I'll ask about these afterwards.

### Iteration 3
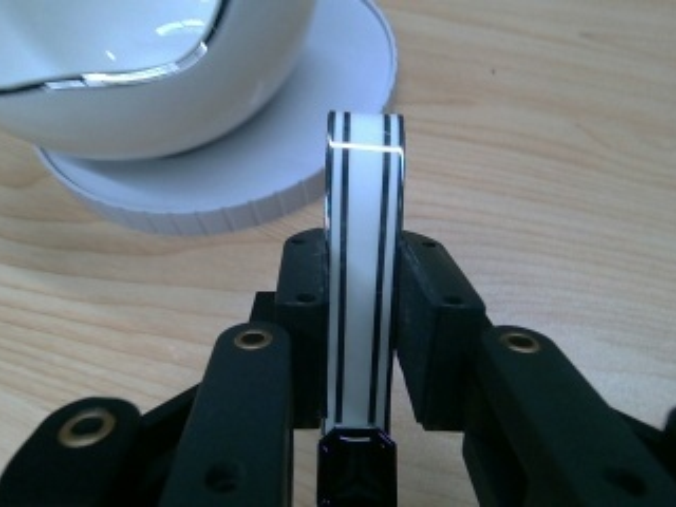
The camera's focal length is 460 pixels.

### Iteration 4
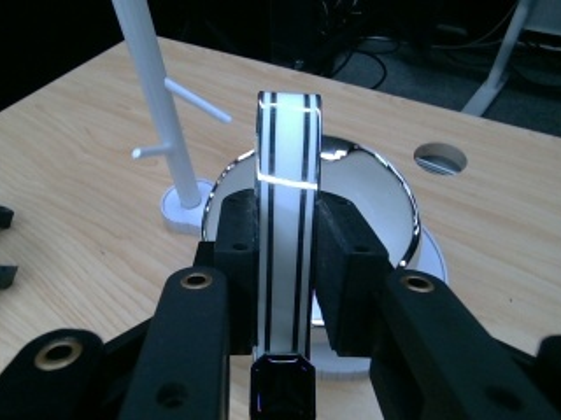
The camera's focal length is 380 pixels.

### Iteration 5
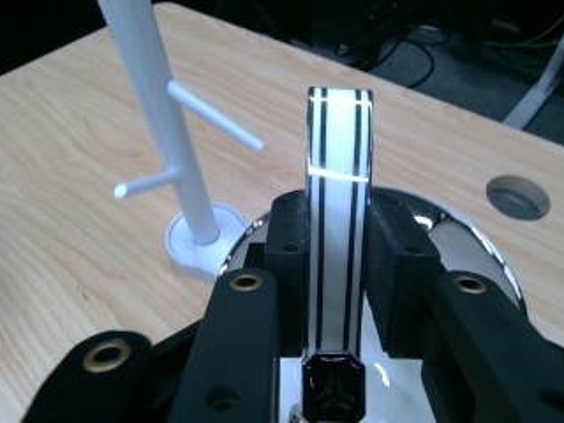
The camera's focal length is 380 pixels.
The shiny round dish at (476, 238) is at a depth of 15.5 cm.
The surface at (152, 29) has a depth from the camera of 16.8 cm.
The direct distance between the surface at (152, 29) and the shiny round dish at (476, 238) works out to 16.5 cm.
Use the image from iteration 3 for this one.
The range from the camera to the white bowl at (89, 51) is 19.4 cm.
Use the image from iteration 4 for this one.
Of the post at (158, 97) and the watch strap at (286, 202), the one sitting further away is the post.
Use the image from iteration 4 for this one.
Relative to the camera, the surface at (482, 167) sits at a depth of 38.4 cm.
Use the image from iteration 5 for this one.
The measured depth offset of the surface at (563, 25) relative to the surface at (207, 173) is 115.2 cm.
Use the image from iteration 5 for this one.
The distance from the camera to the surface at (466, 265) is 16.3 cm.
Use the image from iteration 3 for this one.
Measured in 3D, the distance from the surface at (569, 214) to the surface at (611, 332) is 4.8 cm.
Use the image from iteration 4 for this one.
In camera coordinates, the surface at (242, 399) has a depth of 25.0 cm.
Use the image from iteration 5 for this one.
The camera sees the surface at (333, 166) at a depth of 9.2 cm.
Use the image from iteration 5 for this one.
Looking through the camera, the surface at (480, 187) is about 31.2 cm away.
